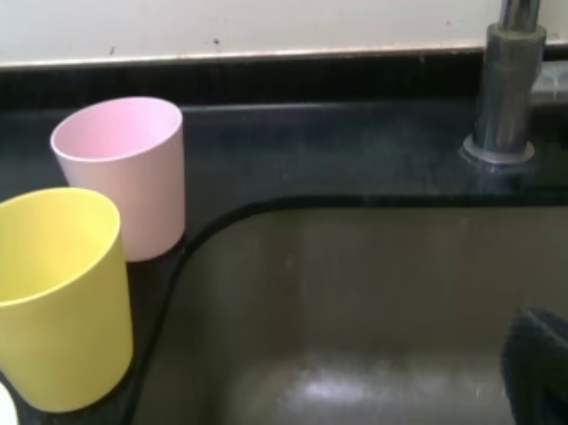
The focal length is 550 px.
Aligning the TCP with the yellow cup at (45, 294) requires a shift to the left.
Counting only the direction the gripper points, the yellow cup at (45, 294) is ahead of the jaw tips by 82 millimeters.
